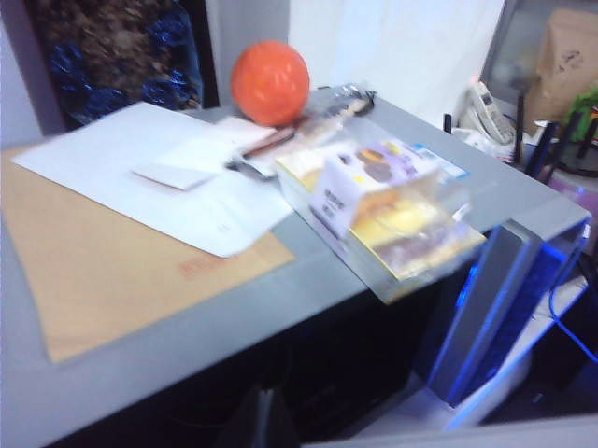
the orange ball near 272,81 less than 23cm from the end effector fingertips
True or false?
False.
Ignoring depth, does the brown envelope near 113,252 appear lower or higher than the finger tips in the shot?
In the shot, the brown envelope near 113,252 appears higher than the finger tips.
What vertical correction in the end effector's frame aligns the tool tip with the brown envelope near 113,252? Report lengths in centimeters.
It's 6.5cm down.
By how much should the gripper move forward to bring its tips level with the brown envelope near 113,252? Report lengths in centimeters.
It's 16.0cm.
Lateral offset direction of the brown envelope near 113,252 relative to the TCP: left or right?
Confirmed: left.
